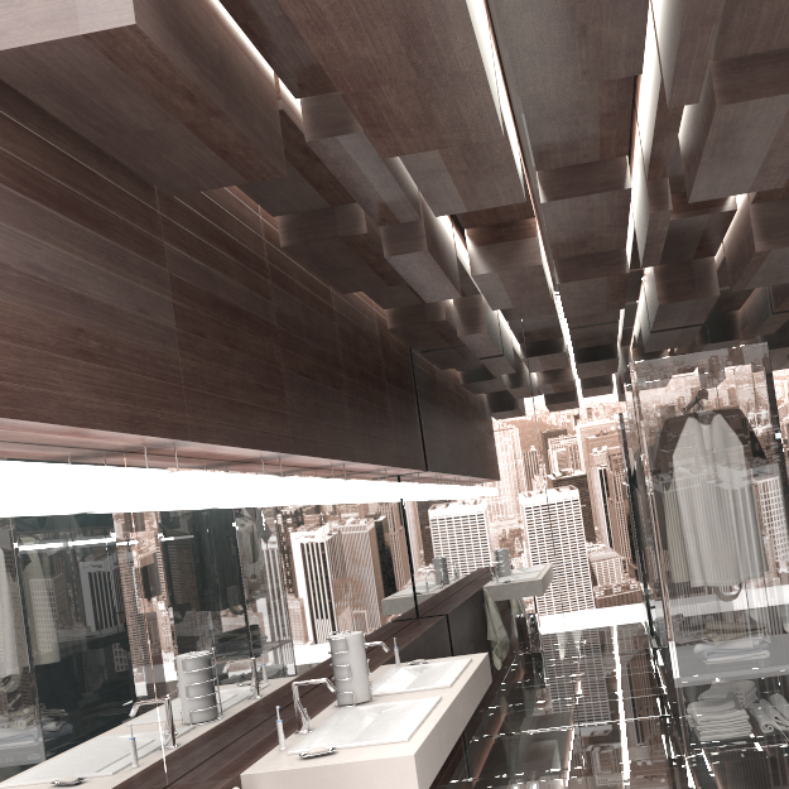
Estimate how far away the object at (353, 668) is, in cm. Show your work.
Endpoints: (345, 632), (355, 704)
True size ≈ 26.3 cm
Size in pixels = sqrt((355 - 345)^2 + (704 - 632)^2) = 73 px
Focal length ≈ 1120 px
Distance from the camera = focal length * true size / size in pixels = 1120 * 26.3 / 73 = 403.5 cm
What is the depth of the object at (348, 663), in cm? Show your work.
Endpoints: (345, 632), (355, 704)
True size ≈ 26.3 cm
Size in pixels = sqrt((355 - 345)^2 + (704 - 632)^2) = 73 px
Distance from the camera = focal length * true size / size in pixels = 1120 * 26.3 / 73 = 403.5 cm
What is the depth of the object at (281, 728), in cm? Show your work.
Endpoints: (277, 705), (283, 751)
True size ≈ 13.7 cm
Size in pixels = sqrt((283 - 277)^2 + (751 - 705)^2) = 46 px
Distance from the camera = focal length * true size / size in pixels = 1120 * 13.7 / 46 = 333.6 cm
